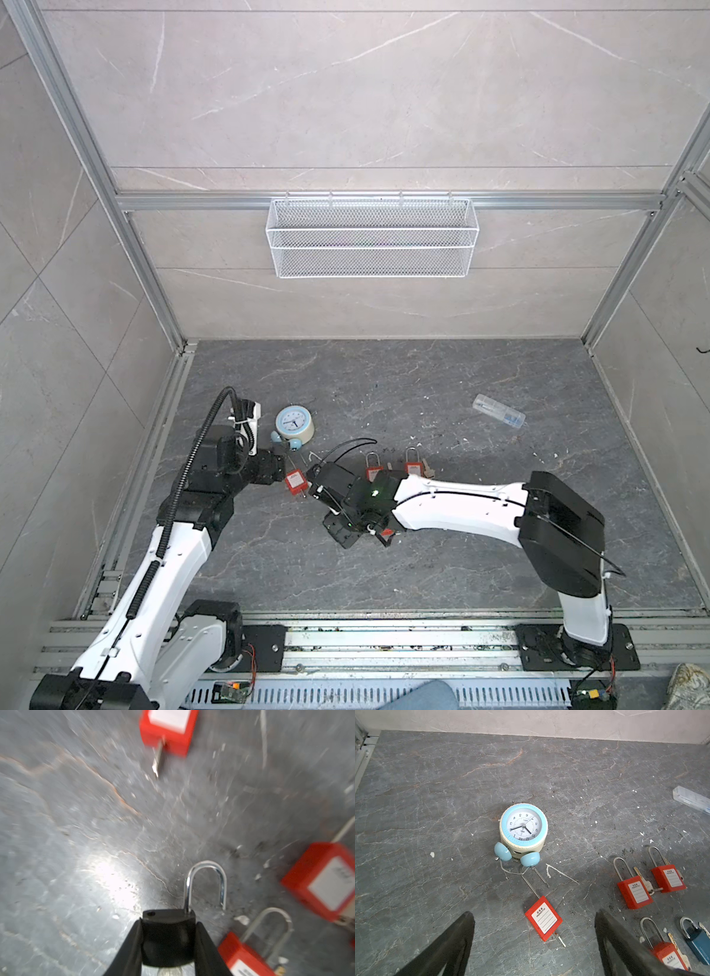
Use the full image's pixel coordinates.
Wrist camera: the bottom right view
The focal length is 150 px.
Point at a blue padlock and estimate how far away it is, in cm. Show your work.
Pixel: (701, 945)
Opposite edges: (689, 946), (706, 933)
Span in pixels = √((706 - 689)² + (946 - 933)²) = 21 px
Physical span ≈ 3.6 cm
Distance = focal length × physical span / span in pixels = 150 × 3.6 / 21 = 25.7 cm
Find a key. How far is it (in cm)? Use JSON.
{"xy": [560, 940], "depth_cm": 22.9}
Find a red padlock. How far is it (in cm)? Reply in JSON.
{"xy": [542, 918], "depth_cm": 22.1}
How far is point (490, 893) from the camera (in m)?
0.244
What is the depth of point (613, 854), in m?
0.312
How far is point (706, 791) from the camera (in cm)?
45.9
